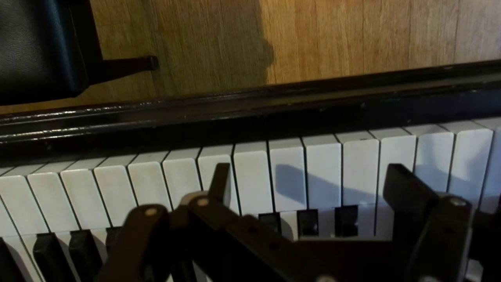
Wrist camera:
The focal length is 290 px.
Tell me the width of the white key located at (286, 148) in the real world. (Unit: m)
Approximately 0.022 m.
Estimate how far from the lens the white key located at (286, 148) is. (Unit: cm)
Estimated at 18.5 cm.
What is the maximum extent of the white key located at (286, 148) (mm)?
I'd guess 50 mm.
